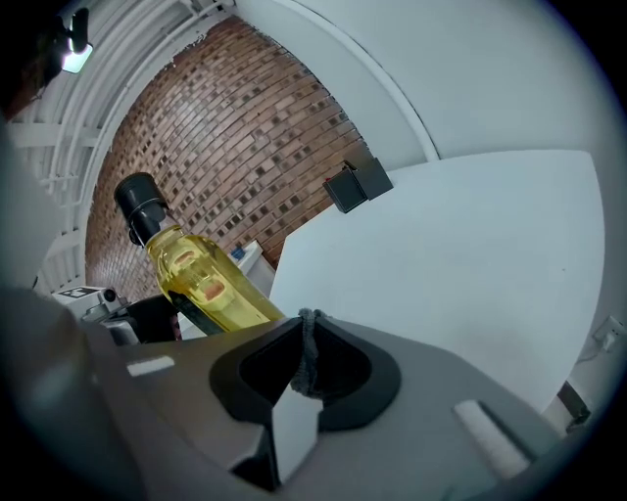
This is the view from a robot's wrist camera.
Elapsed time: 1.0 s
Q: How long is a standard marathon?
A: About 42.2 kilometres
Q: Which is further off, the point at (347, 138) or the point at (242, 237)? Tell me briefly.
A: Probably the point at (242, 237).
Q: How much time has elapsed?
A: 1.0 s
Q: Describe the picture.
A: A fisheye view past a grey gripper shows a bottle of yellow liquid with a black top, a white table with a small black object on it, and a brick wall behind.
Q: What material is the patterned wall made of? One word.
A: Brick
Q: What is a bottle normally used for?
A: It is used to hold and pour liquids.
